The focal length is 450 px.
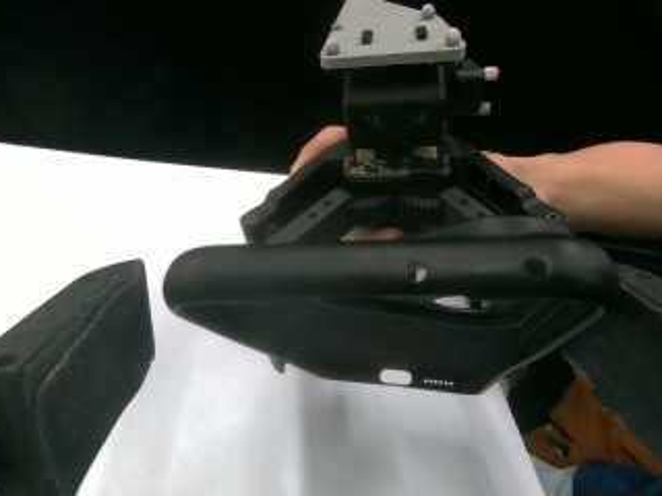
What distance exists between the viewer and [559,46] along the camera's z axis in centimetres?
78.9

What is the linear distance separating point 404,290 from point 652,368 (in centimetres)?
3.9

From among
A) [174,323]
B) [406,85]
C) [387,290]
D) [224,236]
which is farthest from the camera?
[224,236]

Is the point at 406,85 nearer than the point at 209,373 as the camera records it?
Yes

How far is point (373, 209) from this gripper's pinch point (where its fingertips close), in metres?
0.099

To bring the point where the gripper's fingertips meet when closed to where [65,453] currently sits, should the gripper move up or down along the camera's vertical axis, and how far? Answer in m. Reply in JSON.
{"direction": "down", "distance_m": 0.023}

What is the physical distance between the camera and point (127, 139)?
3.205 feet

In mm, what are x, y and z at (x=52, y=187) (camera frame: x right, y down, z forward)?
(-266, -58, 416)

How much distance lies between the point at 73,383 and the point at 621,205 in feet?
1.341

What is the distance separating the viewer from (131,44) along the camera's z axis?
87.4 centimetres

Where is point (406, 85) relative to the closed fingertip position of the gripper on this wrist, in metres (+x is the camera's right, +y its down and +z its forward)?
(0.027, -0.076, 0.078)

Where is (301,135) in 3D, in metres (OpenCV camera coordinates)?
(-0.062, -0.230, 0.916)

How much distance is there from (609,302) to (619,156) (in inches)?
14.31

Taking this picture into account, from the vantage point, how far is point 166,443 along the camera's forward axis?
215 millimetres

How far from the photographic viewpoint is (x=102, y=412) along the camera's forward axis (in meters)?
0.074

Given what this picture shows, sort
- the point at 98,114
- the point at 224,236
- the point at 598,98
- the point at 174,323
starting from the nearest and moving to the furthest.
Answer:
1. the point at 174,323
2. the point at 224,236
3. the point at 598,98
4. the point at 98,114

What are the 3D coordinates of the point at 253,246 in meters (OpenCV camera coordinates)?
(-0.017, 0.000, 0.095)

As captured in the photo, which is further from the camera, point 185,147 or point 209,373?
point 185,147

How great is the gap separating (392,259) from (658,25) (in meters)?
0.943

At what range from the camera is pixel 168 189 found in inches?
17.59

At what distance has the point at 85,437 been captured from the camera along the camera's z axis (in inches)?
2.75

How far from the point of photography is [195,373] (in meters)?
0.255

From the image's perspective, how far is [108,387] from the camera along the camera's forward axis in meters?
0.077

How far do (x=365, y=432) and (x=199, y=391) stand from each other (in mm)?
92

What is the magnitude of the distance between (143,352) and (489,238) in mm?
69

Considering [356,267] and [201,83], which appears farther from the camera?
[201,83]

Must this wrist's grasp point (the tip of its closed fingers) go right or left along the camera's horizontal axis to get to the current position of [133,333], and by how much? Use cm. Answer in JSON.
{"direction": "left", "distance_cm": 4.3}
